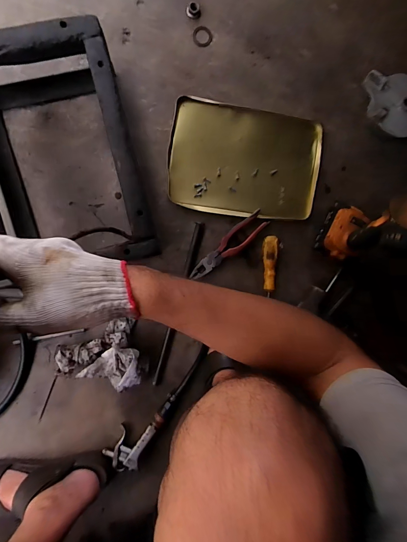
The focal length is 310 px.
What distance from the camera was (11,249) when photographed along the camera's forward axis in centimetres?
24.3

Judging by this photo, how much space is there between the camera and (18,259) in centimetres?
24.1

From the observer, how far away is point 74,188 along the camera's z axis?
615 millimetres

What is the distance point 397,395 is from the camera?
277 mm

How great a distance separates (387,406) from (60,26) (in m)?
0.620

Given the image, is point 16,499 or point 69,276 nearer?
point 69,276

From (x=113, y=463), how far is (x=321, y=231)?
653 mm

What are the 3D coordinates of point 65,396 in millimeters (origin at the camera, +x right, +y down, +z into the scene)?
(-280, 256, 632)

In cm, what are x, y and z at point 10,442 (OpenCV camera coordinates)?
(-38.9, 34.6, 62.5)

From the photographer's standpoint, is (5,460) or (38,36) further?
(5,460)

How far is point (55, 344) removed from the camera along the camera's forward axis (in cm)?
61.7

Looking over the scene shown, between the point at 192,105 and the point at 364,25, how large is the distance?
1.438 ft

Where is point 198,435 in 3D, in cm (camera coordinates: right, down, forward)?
(-0.3, 10.1, 19.0)

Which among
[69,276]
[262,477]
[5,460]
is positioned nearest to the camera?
[262,477]

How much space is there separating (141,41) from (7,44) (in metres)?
0.275

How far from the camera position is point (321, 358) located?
0.317m

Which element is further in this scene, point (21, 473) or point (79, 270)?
point (21, 473)

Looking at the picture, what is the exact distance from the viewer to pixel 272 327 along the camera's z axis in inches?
11.93

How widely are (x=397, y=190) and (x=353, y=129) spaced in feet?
0.642

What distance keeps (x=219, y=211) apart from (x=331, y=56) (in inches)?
17.18

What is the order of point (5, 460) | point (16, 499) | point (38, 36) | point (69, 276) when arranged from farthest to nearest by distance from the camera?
point (5, 460), point (16, 499), point (38, 36), point (69, 276)

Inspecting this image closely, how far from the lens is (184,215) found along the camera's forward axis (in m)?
0.649

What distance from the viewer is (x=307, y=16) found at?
665mm
